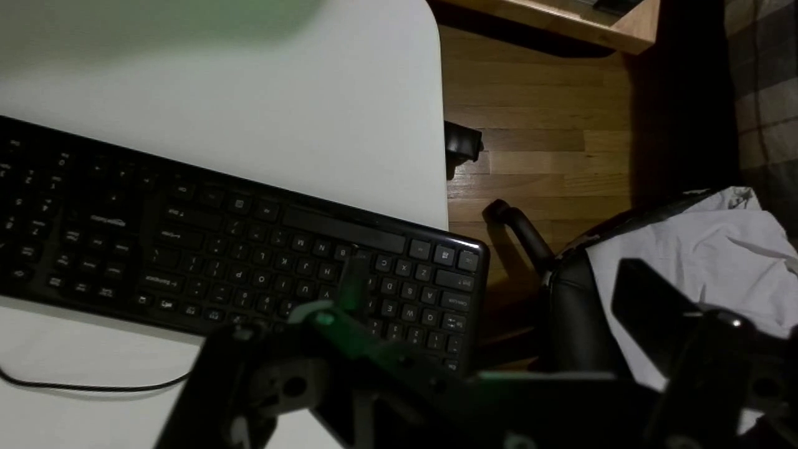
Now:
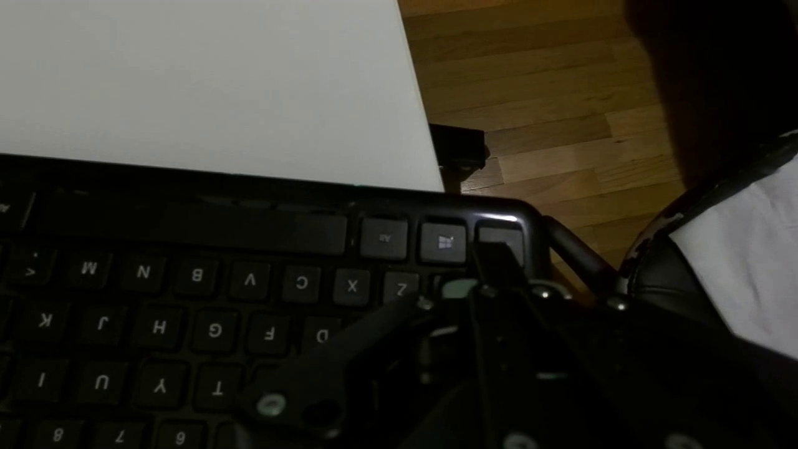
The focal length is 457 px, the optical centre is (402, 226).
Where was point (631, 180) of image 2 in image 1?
[590, 190]
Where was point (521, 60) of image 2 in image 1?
[526, 72]
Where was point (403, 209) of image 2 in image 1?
[429, 237]
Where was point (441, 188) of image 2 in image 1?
[447, 227]
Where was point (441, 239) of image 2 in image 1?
[443, 254]
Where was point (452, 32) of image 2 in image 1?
[474, 35]
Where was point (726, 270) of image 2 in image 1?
[614, 278]
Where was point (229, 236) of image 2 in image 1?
[356, 238]
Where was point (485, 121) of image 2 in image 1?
[485, 119]
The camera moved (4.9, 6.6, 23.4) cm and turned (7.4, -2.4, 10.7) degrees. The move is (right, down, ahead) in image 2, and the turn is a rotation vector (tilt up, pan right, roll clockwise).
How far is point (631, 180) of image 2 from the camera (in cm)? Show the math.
In image 1: (590, 190)
Lens distortion: small
Without the rotation = (590, 190) rotated by (-7.4, 2.4, -10.7) degrees = (607, 212)
Parallax in y = 212 - 180 = 32 px
Pixels from centre = 212 - 226 = -14 px
Depth = (focal length * move down - pixels from centre * move ahead) / parallax = (457 * 6.6 - (-14) * 23.4) / 32 = (3016.2 - (-327.6)) / 32 = 3343.8 / 32 = 104.5 cm
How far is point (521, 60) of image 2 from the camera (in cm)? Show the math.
In image 1: (526, 72)
Lens distortion: small
Without the rotation = (526, 72) rotated by (-7.4, 2.4, -10.7) degrees = (517, 112)
Parallax in y = 112 - 60 = 52 px
Pixels from centre = 112 - 226 = -114 px
Depth = (focal length * move down - pixels from centre * move ahead) / parallax = (457 * 6.6 - (-114) * 23.4) / 52 = (3016.2 - (-2667.6)) / 52 = 5683.8 / 52 = 109.3 cm
